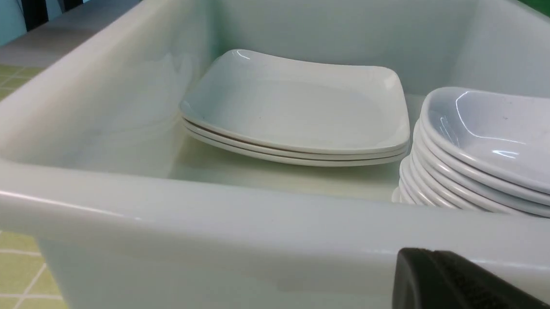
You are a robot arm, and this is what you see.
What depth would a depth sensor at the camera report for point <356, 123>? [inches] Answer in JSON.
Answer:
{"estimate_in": 20}
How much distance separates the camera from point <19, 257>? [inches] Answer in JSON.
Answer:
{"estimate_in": 12}
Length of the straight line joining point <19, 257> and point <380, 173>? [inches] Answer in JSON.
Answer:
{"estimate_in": 13}
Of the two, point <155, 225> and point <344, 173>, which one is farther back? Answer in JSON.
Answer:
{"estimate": "point <344, 173>"}
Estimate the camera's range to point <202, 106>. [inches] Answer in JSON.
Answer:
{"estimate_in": 20}
